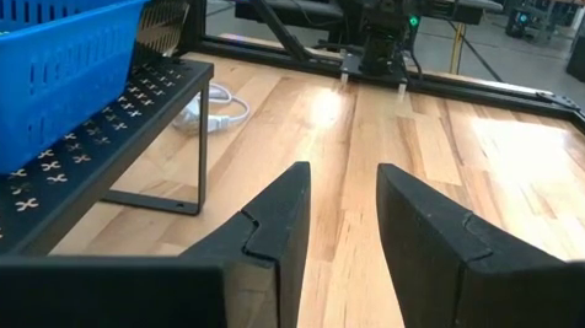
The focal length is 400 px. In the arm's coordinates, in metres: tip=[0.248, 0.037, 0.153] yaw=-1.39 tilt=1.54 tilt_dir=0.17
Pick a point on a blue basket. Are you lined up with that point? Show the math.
Blue basket: pixel (19, 84)
Going straight down, the gripper lands: below the picture
Gap right in the picture: about -0.111 m
Gap up in the picture: about 0.032 m
Picture right, in the arm's axes = (cos(yaw), sin(yaw)) = (cos(-1.39), sin(-1.39)) = (0.180, -0.984)
Picture up, in the arm's axes = (-sin(yaw), cos(yaw)) = (0.984, 0.180)
Move = gap right * picture right + gap up * picture up = -0.111 * (0.180, -0.984) + 0.032 * (0.984, 0.180) = (0.012, 0.115) m
New position = tip + move = (0.248, 0.037) + (0.012, 0.115) = (0.260, 0.152) m
Length of the move = sqrt(0.012^2 + 0.115^2) = 0.116 m
Lined up (within 0.02 m)? 0.116 >= 0.02, so no
